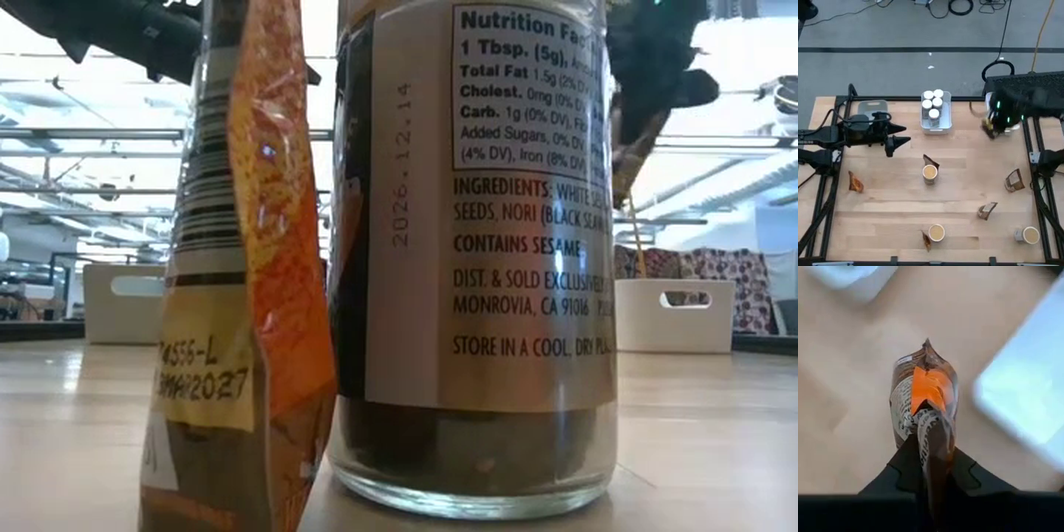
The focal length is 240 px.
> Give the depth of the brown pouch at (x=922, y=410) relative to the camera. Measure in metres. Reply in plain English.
Close to 0.093 m.
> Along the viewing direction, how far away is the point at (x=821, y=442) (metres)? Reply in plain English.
The point at (x=821, y=442) sits about 0.320 m away.
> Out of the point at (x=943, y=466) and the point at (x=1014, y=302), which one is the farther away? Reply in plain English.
The point at (x=1014, y=302) is farther.
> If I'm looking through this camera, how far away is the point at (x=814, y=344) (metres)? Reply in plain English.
0.318 m or so.
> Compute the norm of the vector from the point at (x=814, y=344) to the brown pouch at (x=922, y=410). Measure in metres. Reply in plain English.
It comes to 0.288 m.
